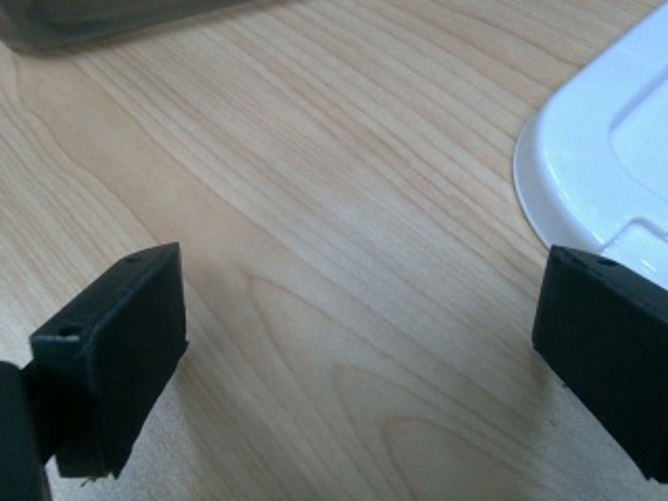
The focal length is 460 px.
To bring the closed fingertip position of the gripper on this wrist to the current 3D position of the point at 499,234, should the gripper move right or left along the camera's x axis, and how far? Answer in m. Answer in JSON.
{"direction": "right", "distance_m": 0.039}

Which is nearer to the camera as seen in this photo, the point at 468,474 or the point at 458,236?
the point at 468,474

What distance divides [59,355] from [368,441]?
2.46 inches

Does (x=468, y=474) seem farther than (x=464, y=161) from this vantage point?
No

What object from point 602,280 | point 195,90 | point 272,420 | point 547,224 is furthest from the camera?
point 195,90

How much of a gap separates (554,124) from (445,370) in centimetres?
7.3

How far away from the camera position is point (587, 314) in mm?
77

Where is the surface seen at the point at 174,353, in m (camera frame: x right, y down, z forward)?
(-0.030, 0.020, 0.084)

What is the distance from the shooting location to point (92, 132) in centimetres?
13.6

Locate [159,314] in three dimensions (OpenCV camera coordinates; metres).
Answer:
(-0.030, 0.011, 0.077)

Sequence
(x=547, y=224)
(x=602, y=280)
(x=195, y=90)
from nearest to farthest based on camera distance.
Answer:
(x=602, y=280)
(x=547, y=224)
(x=195, y=90)

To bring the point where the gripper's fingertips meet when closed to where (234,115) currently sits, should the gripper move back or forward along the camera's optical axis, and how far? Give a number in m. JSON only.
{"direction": "forward", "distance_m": 0.027}

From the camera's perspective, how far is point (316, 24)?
162mm

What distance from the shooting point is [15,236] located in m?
0.117

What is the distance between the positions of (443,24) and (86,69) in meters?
0.125

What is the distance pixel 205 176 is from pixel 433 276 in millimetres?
69

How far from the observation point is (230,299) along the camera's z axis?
4.31 inches

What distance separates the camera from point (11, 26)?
14.3cm

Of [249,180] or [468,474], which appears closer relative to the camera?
[468,474]

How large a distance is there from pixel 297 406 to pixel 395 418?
0.021m

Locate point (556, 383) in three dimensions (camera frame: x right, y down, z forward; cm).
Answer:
(4.9, 2.9, 10.1)

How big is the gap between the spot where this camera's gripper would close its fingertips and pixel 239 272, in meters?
0.028

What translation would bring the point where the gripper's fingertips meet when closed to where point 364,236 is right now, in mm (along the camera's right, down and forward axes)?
(4, -10, 6)

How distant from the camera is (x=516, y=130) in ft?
0.453

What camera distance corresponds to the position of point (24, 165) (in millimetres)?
129

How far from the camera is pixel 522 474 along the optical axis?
0.302 feet

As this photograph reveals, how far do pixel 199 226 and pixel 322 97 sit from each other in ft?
0.192
